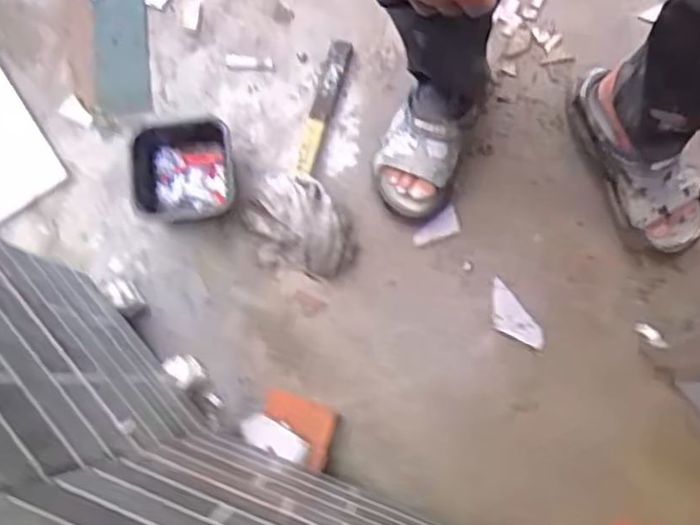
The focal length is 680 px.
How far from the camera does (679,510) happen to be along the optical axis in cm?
97.3

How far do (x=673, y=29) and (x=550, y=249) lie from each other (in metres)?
0.392

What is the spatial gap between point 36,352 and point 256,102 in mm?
630

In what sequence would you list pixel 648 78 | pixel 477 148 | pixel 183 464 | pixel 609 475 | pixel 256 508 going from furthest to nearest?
pixel 477 148 → pixel 609 475 → pixel 648 78 → pixel 183 464 → pixel 256 508

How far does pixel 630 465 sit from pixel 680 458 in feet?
0.316

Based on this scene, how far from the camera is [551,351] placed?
1033 millimetres

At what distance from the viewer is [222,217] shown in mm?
1072

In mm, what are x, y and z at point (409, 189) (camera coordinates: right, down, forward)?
(90, -112, 1035)

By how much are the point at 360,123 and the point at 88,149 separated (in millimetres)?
446

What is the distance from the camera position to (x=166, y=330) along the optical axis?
3.399 ft

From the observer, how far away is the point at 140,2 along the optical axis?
113.0cm

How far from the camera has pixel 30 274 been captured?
2.534 ft

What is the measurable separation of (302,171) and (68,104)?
15.76 inches

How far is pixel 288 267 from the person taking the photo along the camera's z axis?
1.084 metres

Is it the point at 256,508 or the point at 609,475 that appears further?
the point at 609,475

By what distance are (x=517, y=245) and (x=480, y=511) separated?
39.9cm

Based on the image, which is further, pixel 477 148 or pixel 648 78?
pixel 477 148

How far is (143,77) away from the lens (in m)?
1.117

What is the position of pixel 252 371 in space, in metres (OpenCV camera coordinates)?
(-0.148, 0.166, 1.026)

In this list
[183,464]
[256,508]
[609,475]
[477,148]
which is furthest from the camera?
[477,148]

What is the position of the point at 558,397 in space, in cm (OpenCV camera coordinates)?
(31.1, 20.2, 101.5)

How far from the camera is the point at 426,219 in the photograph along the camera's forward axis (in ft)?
3.567

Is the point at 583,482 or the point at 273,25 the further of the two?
the point at 273,25
